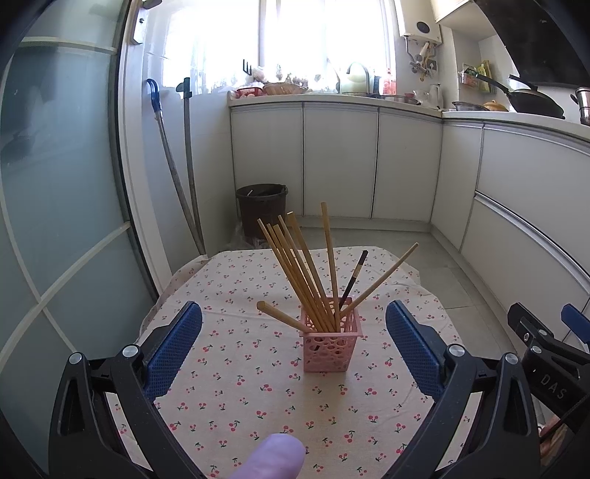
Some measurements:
<question>Are the camera and the spot at pixel (200, 129) separated by more than 1300 millimetres?</question>
<answer>no</answer>
<question>What is the distance between the camera and the spot at pixel (373, 130)? Roughly is fine. Spell it out.</question>
<answer>one thousand fifty-one millimetres</answer>
<question>The spot at pixel (154, 294) or the spot at pixel (276, 247): which one is nearer the camera?</question>
<answer>the spot at pixel (276, 247)</answer>
